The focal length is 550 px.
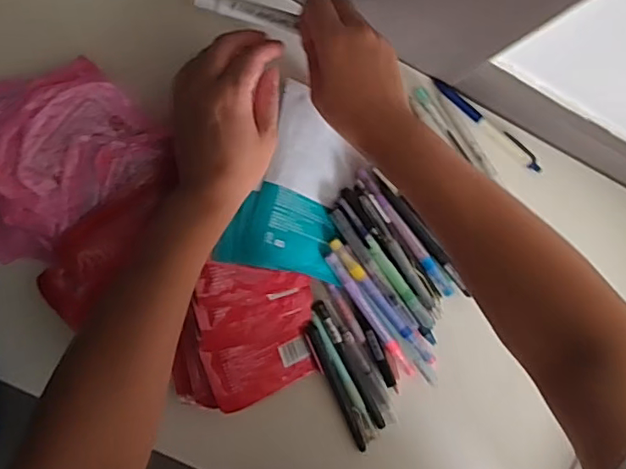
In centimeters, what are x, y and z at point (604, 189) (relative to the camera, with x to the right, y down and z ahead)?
(31.0, -4.8, 58.0)

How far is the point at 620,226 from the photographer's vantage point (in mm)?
594

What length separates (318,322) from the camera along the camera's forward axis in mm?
532

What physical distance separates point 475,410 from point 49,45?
575mm

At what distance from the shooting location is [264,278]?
51.0 cm

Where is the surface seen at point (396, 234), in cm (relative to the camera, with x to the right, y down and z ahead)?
(8.0, 0.0, 52.7)

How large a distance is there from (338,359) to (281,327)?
0.069 metres

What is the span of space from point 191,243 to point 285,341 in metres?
0.166

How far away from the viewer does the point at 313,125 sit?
0.506 metres

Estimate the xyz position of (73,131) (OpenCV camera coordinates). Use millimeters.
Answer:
(-209, -90, 472)

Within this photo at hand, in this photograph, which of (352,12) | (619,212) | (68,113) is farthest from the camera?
(619,212)

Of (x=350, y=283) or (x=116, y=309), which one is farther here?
(x=350, y=283)

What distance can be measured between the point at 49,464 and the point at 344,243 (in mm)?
293

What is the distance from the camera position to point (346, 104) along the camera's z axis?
42.3cm

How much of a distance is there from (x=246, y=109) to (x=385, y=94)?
0.350ft

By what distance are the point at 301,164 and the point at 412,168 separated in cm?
11.8

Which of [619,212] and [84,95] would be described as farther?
[619,212]

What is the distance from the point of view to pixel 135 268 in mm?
385

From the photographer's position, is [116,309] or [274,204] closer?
[116,309]

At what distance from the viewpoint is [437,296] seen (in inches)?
21.20

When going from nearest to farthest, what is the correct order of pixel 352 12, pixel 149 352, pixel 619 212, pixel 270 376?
pixel 149 352
pixel 352 12
pixel 270 376
pixel 619 212

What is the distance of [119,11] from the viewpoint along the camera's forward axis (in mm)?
541

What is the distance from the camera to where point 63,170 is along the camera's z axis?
0.463 m
